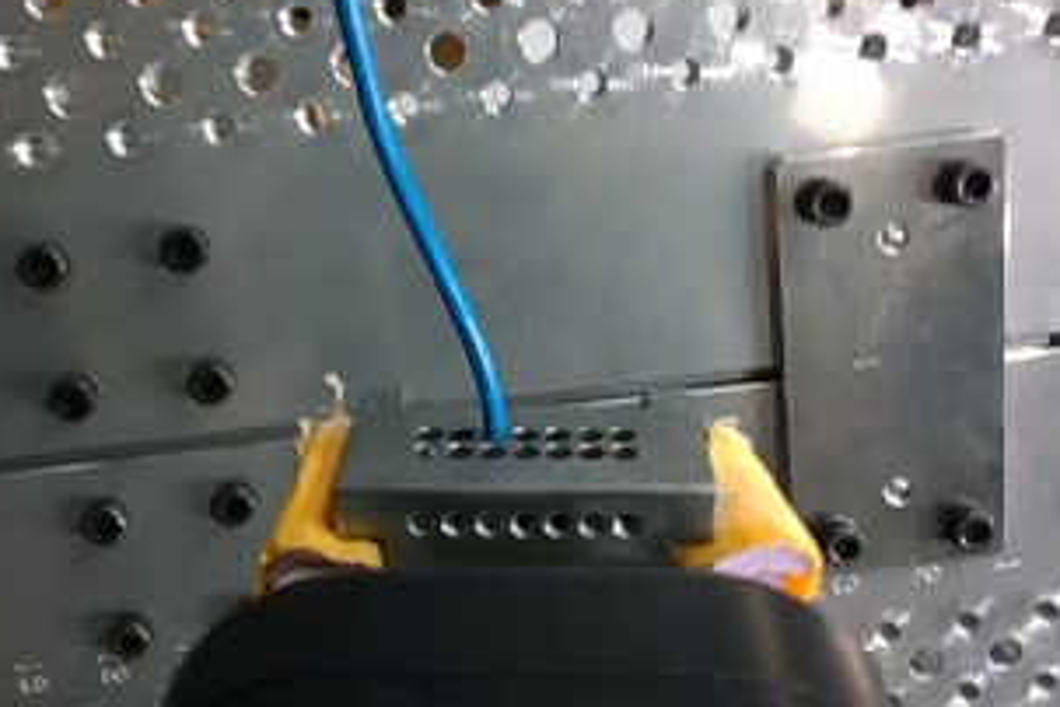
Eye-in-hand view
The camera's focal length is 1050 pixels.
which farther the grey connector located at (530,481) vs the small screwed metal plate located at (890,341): the small screwed metal plate
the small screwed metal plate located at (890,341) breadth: 5.1 centimetres
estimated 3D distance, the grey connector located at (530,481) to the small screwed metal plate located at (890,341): 15.5 centimetres
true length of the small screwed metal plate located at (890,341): 10.0 centimetres
